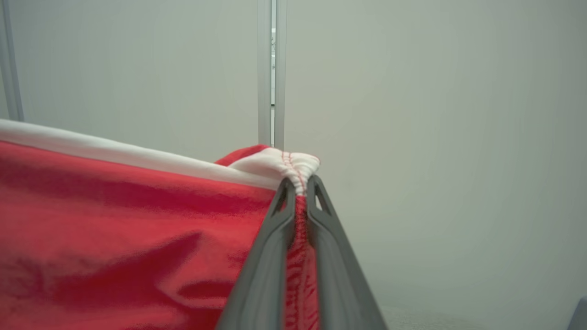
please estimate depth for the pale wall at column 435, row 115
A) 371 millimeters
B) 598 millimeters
B
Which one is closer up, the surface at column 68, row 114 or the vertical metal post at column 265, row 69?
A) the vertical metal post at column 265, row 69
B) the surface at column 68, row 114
A
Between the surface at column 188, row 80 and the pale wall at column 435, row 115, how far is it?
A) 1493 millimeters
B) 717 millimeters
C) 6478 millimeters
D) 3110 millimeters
B
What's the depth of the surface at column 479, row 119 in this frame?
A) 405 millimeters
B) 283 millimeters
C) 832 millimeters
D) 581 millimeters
D
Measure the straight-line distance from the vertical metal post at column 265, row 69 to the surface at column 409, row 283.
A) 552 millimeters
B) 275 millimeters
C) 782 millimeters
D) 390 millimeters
C
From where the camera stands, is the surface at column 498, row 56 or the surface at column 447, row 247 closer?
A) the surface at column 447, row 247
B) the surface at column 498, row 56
B
